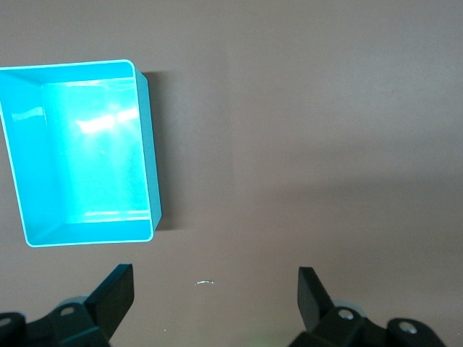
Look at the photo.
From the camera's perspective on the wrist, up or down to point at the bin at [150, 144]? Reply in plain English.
Shift up, then it points at the bin at [150, 144].
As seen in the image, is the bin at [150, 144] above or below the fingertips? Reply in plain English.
The bin at [150, 144] appears above the fingertips in the image.
